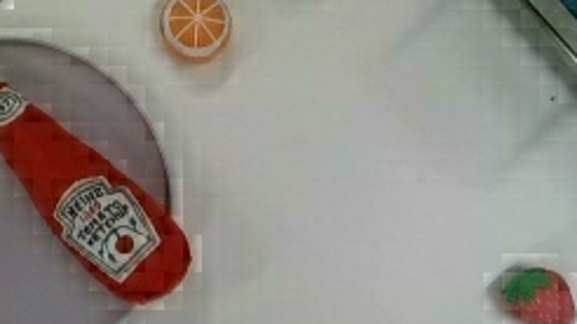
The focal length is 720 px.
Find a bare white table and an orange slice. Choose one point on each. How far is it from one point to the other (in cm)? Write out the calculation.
Bare white table: pixel (334, 203), depth ≈ 55.8 cm
Orange slice: pixel (195, 22), depth ≈ 53.4 cm
Offset across the image ≈ 16.9 cm
Depth offset = 55.8 - 53.4 = 2.4 cm
Total distance = sqrt(offset across the image^2 + depth offset^2) = sqrt(16.9^2 + 2.4^2) = 17.1 cm
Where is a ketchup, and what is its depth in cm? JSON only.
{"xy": [80, 191], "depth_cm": 50.0}
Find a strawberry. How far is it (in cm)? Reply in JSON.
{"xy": [538, 299], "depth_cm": 56.6}
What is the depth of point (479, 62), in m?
0.56
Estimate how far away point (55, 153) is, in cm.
50.2
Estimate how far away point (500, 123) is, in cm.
56.4
